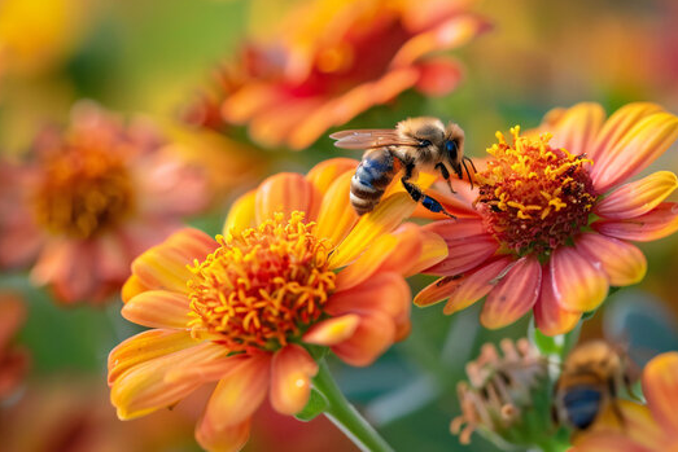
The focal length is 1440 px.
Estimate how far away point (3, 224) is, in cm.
19.9
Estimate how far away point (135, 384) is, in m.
0.13
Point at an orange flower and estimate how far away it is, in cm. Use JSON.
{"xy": [560, 218], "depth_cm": 14.5}
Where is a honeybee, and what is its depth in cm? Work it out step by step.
Location: (405, 158)
Endpoints: (357, 169), (463, 148)
Span in pixels = sqrt((463 - 357)**2 + (169 - 148)**2) = 108 px
True span ~ 1.2 cm
Depth = focal length * true span / span in pixels = 1440 * 1.2 / 108 = 16.0 cm
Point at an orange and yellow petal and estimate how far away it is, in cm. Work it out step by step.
Location: (153, 384)
Endpoints: (114, 406), (222, 346)
Span in pixels = sqrt((222 - 114)**2 + (406 - 346)**2) = 124 px
True span ~ 1.1 cm
Depth = focal length * true span / span in pixels = 1440 * 1.1 / 124 = 12.8 cm
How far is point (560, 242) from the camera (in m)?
0.14
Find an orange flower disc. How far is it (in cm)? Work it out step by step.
Location: (262, 284)
Endpoints: (193, 328), (328, 242)
Span in pixels = sqrt((328 - 193)**2 + (328 - 242)**2) = 160 px
True span ~ 1.6 cm
Depth = focal length * true span / span in pixels = 1440 * 1.6 / 160 = 14.4 cm
